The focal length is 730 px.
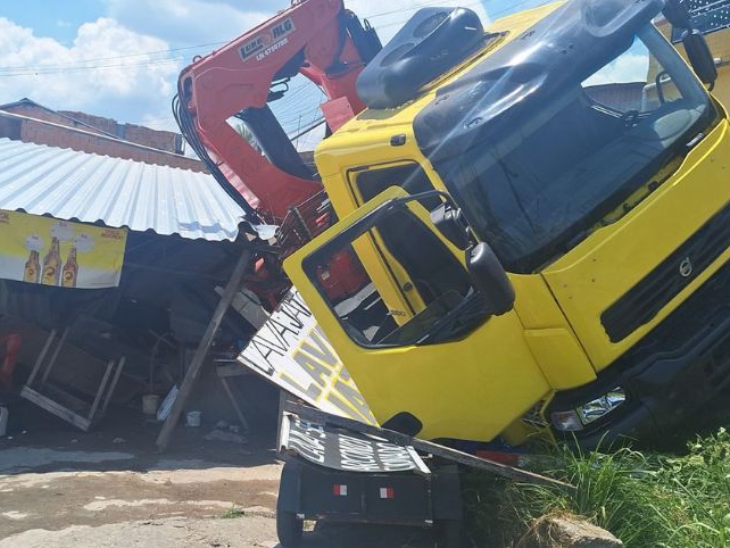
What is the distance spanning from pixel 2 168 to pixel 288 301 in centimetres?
533

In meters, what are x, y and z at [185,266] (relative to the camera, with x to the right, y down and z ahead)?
(-2.41, -0.10, 9.79)

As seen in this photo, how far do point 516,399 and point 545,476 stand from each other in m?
0.47

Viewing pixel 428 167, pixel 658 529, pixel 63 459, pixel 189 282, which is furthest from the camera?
pixel 189 282

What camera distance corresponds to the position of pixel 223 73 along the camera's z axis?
7563 millimetres

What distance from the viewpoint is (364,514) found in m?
4.29

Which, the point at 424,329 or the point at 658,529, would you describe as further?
the point at 424,329

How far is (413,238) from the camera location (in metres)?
4.53

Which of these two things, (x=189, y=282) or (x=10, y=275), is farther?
(x=189, y=282)

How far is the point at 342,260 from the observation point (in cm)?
554

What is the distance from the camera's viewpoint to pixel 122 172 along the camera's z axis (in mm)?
13406

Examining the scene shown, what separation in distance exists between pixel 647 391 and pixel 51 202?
284 inches

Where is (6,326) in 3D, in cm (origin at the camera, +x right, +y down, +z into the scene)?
(-468, 69, 936)

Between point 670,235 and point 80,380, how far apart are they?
739 centimetres

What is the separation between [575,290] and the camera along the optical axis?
13.1ft

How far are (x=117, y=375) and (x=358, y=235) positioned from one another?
584cm

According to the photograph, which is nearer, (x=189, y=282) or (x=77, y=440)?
(x=77, y=440)

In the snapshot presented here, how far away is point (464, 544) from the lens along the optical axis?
450 centimetres

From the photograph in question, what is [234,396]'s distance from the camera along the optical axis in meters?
9.12

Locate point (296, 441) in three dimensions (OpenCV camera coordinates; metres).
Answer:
(-0.40, 0.97, 4.20)

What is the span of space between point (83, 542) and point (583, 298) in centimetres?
375

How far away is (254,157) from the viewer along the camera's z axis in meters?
7.79

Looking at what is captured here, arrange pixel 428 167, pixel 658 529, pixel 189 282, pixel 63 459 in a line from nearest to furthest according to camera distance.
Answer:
pixel 658 529
pixel 428 167
pixel 63 459
pixel 189 282
